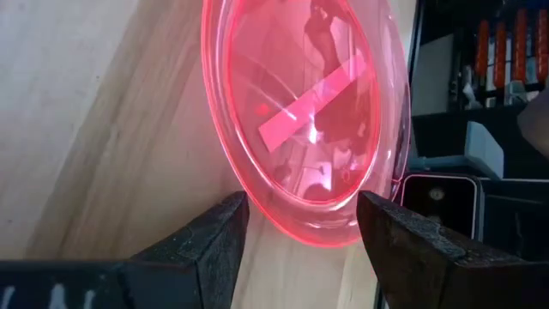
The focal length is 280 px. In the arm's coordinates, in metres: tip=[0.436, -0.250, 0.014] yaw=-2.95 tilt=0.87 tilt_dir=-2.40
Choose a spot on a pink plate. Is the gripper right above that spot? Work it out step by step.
Pink plate: pixel (305, 74)
Spot straight below the gripper: (282, 204)
Error right in the image: about 0.017 m
Error up in the image: about 0.060 m
Image right, in the arm's axes = (cos(yaw), sin(yaw)) = (cos(-2.95), sin(-2.95)) = (-0.982, -0.190)
Image up, in the arm's axes = (-sin(yaw), cos(yaw)) = (0.190, -0.982)
Move = error right * image right + error up * image up = 0.017 * (-0.982, -0.190) + 0.060 * (0.190, -0.982) = (-0.005, -0.062) m
Goal = tip + move = (0.436, -0.250) + (-0.005, -0.062) = (0.431, -0.312) m
Length of the move = sqrt((-0.005)^2 + (-0.062)^2) = 0.062 m
Lined up (within 0.02 m)? 0.062 >= 0.02, so no
